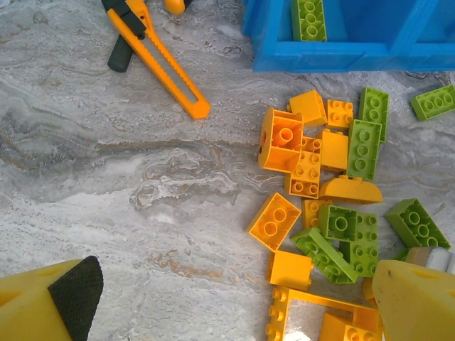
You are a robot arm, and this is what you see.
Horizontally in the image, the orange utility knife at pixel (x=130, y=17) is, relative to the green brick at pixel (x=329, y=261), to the left.
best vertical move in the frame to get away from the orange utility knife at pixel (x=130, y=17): down
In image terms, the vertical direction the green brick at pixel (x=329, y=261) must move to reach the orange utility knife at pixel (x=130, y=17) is up.
